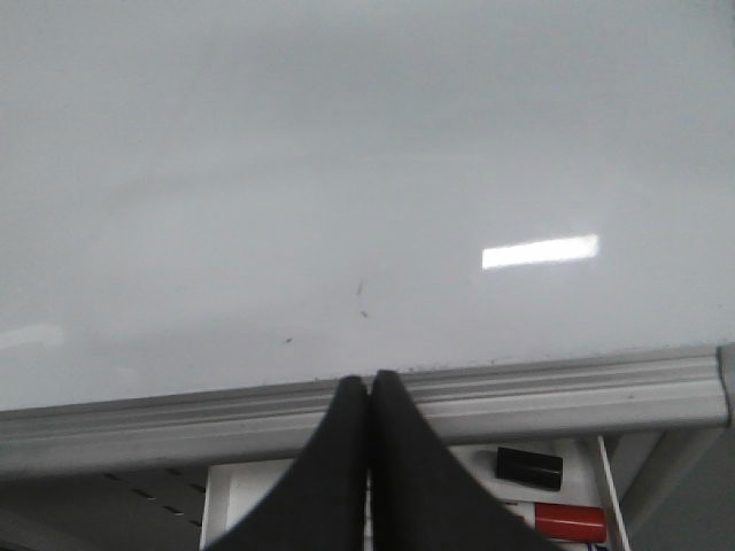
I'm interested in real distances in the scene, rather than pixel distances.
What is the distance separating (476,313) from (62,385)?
0.122 m

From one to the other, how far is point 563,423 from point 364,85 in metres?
0.099

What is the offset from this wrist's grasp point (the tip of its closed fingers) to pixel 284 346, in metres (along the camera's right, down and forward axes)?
(-0.025, -0.009, 0.037)

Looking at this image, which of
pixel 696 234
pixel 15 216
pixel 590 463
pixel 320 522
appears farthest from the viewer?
pixel 590 463

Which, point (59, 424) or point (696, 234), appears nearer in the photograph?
point (696, 234)

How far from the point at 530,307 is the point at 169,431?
0.341ft

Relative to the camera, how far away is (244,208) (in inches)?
5.99

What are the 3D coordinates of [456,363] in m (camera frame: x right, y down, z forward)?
(0.022, 0.026, 0.147)

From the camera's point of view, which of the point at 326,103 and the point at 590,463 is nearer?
the point at 326,103

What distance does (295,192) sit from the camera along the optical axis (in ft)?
0.492

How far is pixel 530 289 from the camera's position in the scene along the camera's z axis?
14.4 centimetres

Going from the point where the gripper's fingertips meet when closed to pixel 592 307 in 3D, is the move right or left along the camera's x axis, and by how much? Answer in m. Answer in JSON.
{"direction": "right", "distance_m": 0.055}

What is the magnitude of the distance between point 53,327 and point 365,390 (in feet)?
0.355

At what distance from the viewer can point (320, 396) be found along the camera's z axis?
0.152m

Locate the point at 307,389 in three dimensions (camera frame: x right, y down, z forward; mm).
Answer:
(-18, 34, 153)

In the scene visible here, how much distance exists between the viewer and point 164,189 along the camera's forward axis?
15.4 cm

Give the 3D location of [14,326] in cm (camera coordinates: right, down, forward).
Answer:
(-10.4, 1.8, 16.4)

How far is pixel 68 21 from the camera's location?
151 mm

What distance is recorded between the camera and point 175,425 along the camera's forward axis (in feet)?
0.516

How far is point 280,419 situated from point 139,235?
0.210 ft

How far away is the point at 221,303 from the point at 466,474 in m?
0.098

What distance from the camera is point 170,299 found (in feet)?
0.518

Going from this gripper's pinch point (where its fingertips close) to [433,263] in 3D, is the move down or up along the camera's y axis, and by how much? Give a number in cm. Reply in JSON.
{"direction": "up", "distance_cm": 3.2}

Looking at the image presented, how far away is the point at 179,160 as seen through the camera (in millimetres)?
153

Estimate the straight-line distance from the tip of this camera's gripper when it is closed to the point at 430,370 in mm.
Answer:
34

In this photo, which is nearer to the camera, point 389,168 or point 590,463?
point 389,168

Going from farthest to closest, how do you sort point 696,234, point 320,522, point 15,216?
point 15,216, point 696,234, point 320,522
